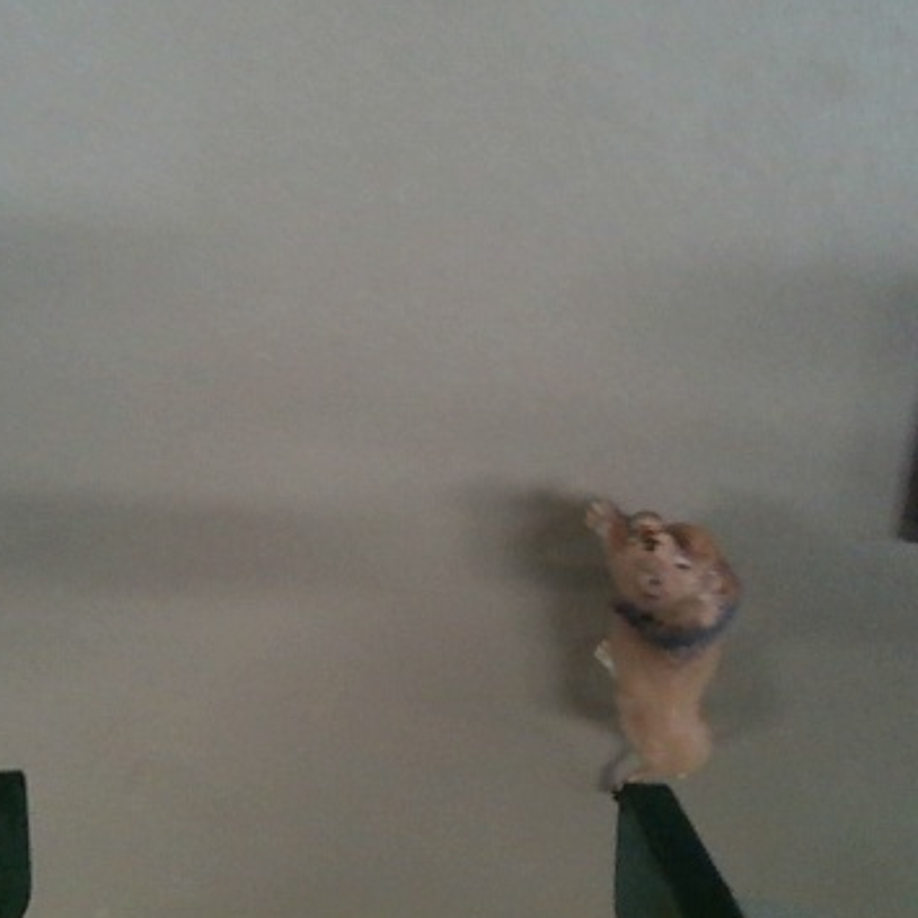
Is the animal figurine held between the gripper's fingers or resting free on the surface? It is resting on the surface and isn't held between the fingers.
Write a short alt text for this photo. A blurry view from above of a small tan animal figurine on a plain grey surface, near the tip of a dark green gripper finger.
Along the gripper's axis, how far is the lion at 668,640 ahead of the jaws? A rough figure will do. 11 centimeters
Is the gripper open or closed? It is open.
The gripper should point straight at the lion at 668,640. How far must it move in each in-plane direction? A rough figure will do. right by 9 centimeters and up by 0 centimeters
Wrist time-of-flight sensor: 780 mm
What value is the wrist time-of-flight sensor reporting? The wrist time-of-flight sensor is reporting 780 mm.
